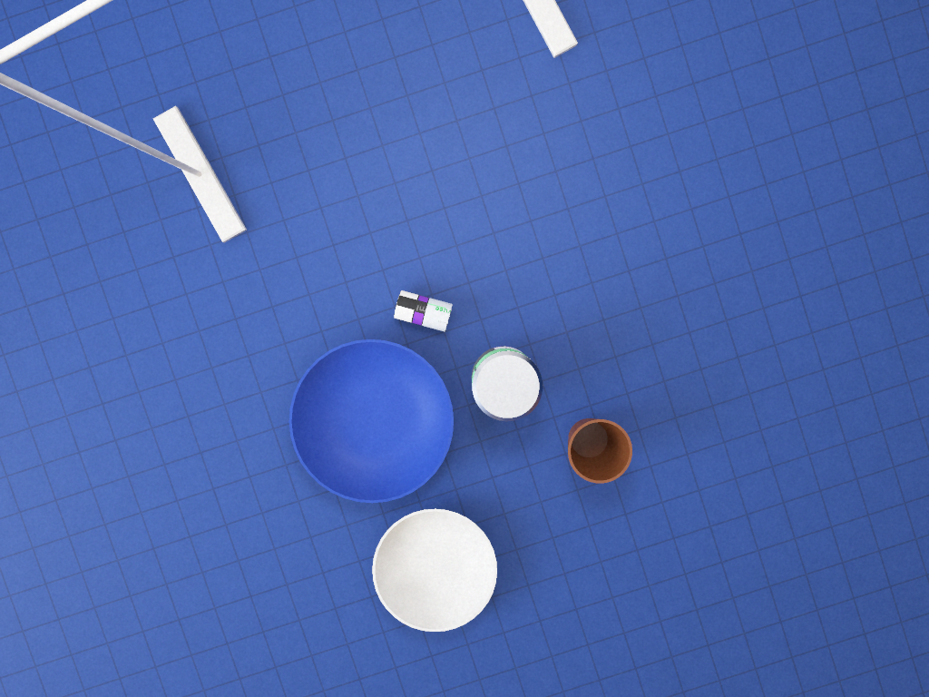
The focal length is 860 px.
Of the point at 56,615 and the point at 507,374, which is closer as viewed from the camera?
the point at 507,374

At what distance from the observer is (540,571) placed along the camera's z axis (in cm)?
101.8

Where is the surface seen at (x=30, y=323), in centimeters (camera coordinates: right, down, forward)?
(-50.6, -2.9, 100.3)

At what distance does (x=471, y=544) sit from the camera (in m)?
1.007

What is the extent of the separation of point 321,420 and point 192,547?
0.218m

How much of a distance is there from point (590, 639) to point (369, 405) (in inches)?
15.05

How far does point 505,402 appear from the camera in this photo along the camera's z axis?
89.7cm

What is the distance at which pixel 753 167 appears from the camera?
99.2 cm

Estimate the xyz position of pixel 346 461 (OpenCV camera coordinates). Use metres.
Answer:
(-0.138, 0.132, 1.002)

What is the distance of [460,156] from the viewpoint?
3.255 feet

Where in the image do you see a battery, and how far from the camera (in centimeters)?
(423, 310), 96.9 centimeters

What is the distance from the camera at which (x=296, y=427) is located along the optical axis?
0.977m

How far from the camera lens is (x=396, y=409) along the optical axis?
1004 millimetres

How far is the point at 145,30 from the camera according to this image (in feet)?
3.231

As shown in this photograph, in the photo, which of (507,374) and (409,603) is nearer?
(507,374)

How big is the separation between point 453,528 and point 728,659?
365 millimetres

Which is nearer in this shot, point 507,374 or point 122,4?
point 507,374

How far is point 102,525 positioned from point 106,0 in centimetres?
67.3
